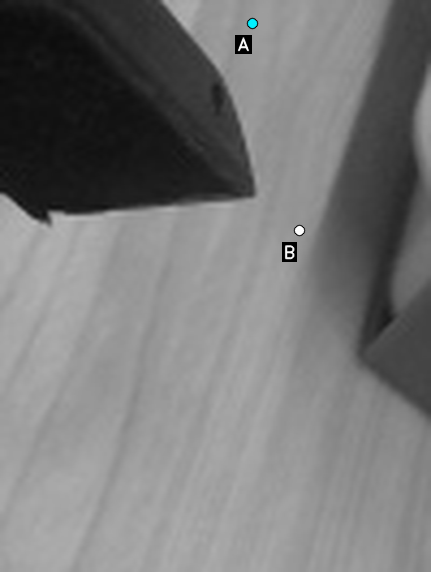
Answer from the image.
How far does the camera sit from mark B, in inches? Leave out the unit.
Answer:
8.3
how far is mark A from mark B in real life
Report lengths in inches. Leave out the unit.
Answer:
1.8
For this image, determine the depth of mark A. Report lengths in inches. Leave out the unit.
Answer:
8.6
